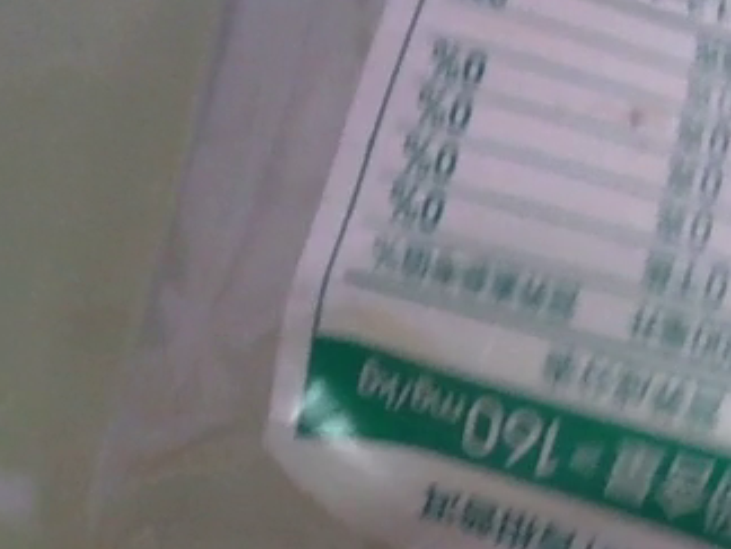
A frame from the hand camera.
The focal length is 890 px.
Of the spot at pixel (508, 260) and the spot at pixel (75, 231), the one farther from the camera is the spot at pixel (75, 231).
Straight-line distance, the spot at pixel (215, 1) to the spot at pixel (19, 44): 2.8 cm.
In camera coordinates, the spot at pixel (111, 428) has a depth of 11.7 cm.
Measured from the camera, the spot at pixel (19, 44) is 13.4 cm away.
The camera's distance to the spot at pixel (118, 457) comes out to 11.5 cm.
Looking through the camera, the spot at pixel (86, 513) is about 11.4 cm away.
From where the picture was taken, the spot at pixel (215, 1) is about 13.2 cm away.
